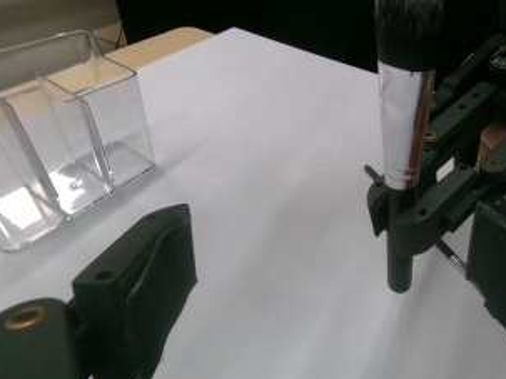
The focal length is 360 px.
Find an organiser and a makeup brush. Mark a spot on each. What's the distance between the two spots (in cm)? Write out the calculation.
Organiser: at (45, 139), depth ≈ 22.5 cm
Makeup brush: at (403, 106), depth ≈ 11.0 cm
Gap in the image plane ≈ 18.9 cm
Depth gap = 22.5 − 11.0 = 11.5 cm
Distance = √(gap in the image plane² + depth gap²) = √(18.9² + 11.5²) = 22.1 cm
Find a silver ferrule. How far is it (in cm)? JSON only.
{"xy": [399, 154], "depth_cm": 12.2}
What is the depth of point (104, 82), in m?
0.282
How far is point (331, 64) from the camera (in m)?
0.500
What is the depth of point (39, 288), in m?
0.226
